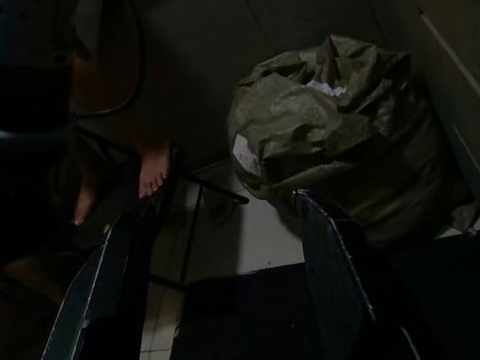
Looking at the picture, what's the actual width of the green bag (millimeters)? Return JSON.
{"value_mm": 476}
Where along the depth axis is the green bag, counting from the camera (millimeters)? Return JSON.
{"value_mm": 801}
